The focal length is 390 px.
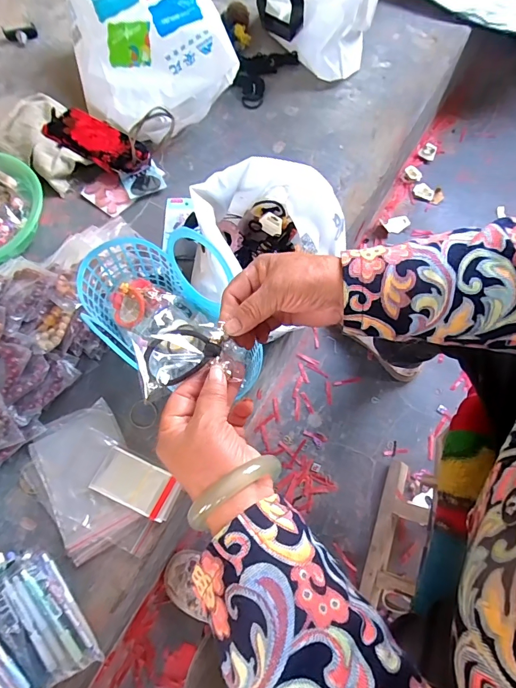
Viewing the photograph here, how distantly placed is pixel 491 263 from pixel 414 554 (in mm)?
610

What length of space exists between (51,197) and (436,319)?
2.467 ft

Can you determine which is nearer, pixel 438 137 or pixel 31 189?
pixel 31 189

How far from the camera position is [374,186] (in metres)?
0.78

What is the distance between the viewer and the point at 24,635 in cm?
47.8

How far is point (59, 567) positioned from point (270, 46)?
1096 millimetres

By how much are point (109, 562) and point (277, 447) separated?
350 mm

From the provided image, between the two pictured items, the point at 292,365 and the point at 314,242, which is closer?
the point at 314,242

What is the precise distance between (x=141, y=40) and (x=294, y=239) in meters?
0.50

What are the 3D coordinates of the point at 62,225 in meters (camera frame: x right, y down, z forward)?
(-0.368, -0.223, 0.755)

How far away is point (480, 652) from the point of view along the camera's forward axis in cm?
19.8

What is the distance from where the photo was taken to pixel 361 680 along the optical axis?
0.693 ft

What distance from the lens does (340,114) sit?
0.86m

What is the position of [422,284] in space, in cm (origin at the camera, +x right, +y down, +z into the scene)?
(13.0, -4.7, 30.4)

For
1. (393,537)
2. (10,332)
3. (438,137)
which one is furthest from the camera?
(438,137)

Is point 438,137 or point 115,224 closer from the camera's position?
point 115,224

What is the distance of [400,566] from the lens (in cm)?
69.4

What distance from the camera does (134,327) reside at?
1.815ft

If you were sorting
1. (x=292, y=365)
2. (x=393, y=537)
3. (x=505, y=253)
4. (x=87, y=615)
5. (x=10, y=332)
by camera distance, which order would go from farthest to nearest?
(x=292, y=365) → (x=393, y=537) → (x=10, y=332) → (x=87, y=615) → (x=505, y=253)

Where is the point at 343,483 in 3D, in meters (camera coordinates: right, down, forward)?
(0.168, 0.272, 0.747)

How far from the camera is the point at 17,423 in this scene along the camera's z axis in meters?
0.57

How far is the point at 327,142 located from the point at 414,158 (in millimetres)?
371

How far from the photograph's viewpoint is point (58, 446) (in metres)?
0.59
